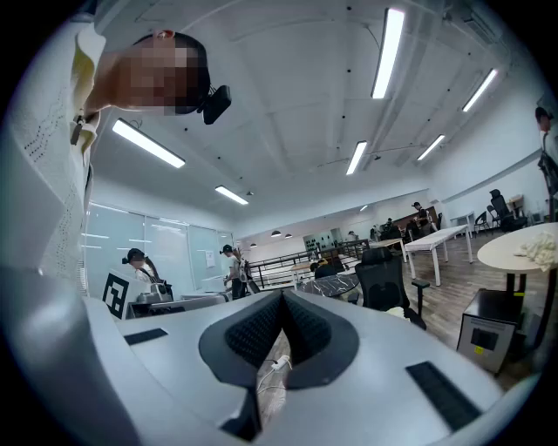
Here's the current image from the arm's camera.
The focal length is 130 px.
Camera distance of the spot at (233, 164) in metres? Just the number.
3.47
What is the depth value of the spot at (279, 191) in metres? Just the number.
5.08
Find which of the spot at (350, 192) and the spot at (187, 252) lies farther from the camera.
spot at (350, 192)
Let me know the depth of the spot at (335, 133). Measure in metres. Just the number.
2.94
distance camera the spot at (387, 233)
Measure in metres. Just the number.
4.35
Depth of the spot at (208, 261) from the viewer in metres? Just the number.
3.53
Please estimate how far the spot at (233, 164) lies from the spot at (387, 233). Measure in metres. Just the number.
6.05
